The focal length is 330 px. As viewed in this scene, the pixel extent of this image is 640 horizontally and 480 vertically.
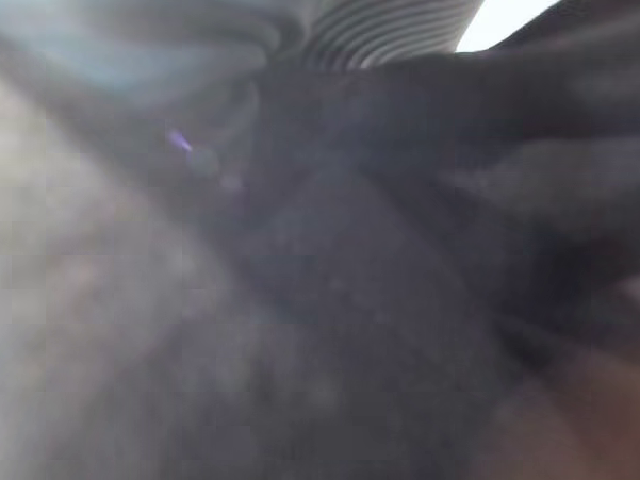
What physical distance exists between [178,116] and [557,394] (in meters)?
0.11

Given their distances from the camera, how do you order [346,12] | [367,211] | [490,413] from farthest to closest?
[346,12]
[367,211]
[490,413]

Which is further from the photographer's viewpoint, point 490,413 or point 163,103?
point 163,103

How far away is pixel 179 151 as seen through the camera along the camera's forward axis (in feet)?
0.28

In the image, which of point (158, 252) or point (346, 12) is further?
point (346, 12)

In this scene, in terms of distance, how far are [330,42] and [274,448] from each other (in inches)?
4.59

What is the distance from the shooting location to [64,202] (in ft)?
0.22

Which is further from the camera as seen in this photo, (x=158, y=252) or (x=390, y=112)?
(x=390, y=112)

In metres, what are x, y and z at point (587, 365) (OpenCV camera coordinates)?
(0.050, 0.024, 0.064)

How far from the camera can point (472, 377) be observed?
6.6 centimetres

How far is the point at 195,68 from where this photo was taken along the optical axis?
94 mm

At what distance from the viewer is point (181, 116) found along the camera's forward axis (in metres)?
0.09

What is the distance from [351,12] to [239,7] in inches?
1.68

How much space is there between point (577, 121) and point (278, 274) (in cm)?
7.5

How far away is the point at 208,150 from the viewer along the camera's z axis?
0.09 m

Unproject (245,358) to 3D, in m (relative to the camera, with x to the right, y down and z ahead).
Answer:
(-0.014, 0.022, 0.061)

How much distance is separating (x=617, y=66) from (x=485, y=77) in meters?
0.03

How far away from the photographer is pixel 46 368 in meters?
0.07

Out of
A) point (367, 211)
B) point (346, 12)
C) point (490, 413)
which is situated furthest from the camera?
point (346, 12)

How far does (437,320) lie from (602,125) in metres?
0.06

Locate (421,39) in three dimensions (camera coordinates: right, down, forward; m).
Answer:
(0.037, -0.074, 0.131)

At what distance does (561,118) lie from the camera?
8.1 cm

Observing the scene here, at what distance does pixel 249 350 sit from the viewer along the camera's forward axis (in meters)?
0.06
